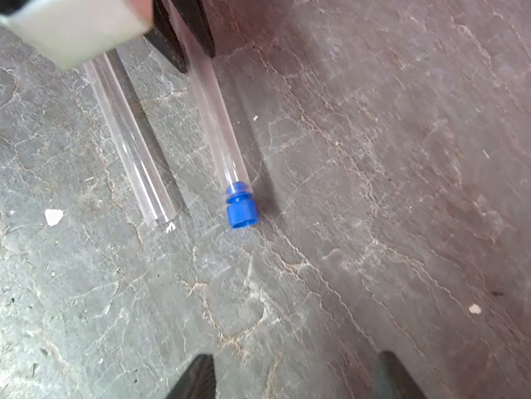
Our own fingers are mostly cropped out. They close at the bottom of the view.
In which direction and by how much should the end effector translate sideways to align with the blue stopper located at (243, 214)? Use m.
0.026 m to the left

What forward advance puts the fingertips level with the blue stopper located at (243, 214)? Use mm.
89 mm

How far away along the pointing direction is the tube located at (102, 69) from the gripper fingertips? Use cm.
14.8 cm

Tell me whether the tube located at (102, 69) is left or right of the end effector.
Left

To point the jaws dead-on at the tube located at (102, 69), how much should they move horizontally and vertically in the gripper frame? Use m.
0.115 m to the left, then 0.056 m up

